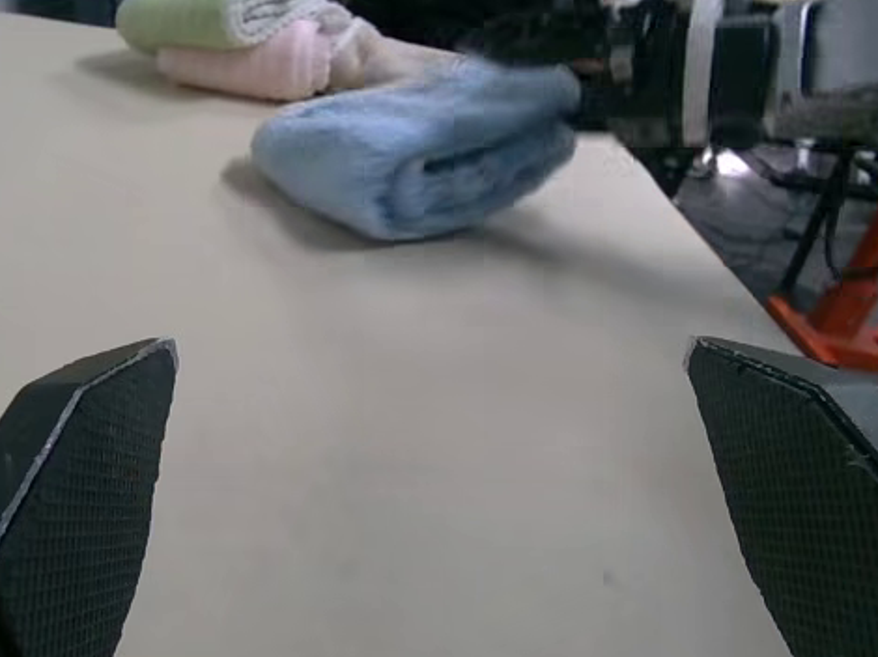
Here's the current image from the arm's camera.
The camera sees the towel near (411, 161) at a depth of 34.5 centimeters.
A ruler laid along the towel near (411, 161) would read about 14.4 centimeters.
